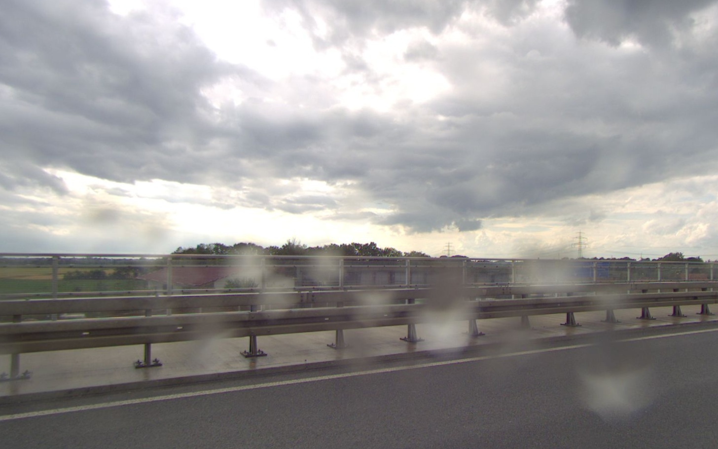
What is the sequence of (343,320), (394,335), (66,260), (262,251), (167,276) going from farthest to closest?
(262,251), (167,276), (66,260), (394,335), (343,320)

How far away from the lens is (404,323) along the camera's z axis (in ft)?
26.1

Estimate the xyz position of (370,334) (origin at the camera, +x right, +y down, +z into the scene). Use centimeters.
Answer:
(19, 171, 779)

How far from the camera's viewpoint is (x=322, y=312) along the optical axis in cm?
692

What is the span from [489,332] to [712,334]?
4323 mm

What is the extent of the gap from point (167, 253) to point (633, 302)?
982 cm

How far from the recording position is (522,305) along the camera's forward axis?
8845mm

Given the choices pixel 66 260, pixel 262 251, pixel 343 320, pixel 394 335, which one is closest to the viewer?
pixel 343 320

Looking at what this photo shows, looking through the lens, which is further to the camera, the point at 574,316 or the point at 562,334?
the point at 574,316

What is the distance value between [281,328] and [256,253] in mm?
3721

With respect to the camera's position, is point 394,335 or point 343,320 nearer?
point 343,320

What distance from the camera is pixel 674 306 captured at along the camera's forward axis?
12.9 metres

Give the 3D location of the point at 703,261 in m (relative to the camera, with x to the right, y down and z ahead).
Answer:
(13.58, 1.38, 18.62)

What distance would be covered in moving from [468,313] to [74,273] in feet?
22.3

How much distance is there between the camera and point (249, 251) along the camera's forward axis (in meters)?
9.89

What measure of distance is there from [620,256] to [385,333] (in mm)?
11620

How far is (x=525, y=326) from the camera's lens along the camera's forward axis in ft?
29.6

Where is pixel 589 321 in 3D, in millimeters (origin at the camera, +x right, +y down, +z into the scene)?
(4746, 1915, 9768)

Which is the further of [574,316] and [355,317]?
[574,316]

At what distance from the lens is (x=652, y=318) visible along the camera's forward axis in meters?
10.3

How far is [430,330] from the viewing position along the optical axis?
27.4 feet

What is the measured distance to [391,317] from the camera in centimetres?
745

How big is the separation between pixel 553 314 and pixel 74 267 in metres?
9.63
